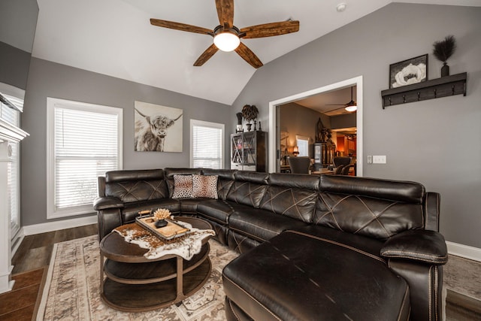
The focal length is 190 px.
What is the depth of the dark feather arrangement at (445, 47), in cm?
233.2
